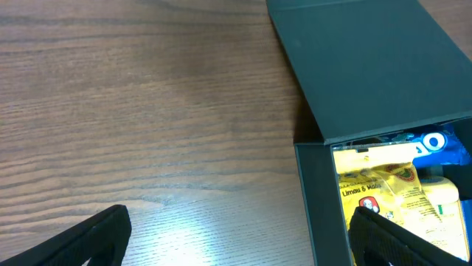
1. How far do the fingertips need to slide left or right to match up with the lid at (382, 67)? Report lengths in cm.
15.4 cm to the right
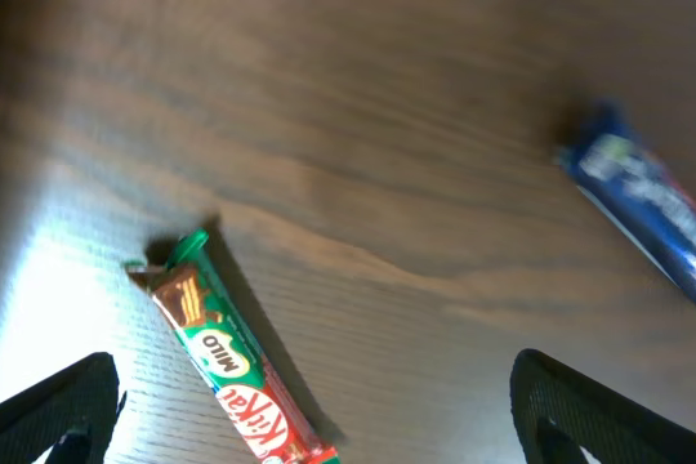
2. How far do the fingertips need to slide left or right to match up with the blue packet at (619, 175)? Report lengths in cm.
14.3 cm to the right
